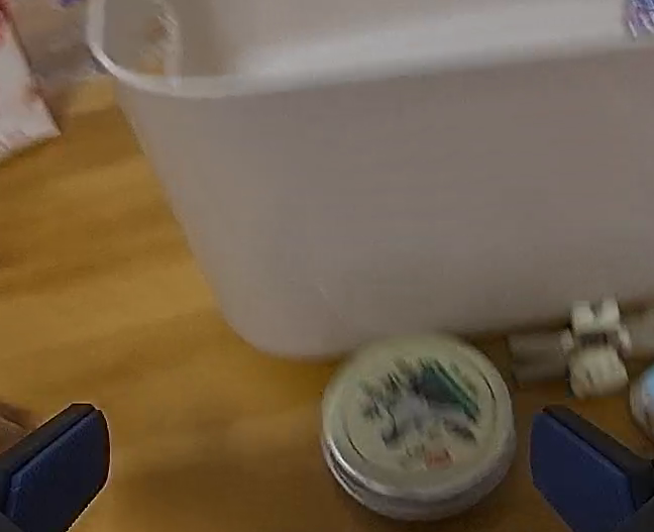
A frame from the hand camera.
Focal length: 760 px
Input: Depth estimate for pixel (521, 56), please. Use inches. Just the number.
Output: 5.6
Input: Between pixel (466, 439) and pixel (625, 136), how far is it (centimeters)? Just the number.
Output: 8.9
